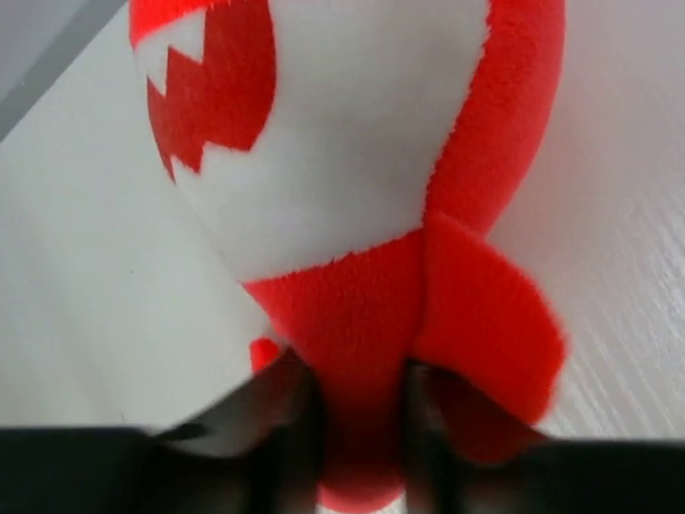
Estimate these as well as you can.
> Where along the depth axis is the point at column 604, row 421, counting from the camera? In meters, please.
0.160
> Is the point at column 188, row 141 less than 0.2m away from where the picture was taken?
Yep
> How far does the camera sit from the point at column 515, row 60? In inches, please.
3.7
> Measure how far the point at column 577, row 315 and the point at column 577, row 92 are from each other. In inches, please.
2.7
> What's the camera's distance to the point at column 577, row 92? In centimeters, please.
15.7
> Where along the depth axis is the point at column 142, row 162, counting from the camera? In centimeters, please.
23.3
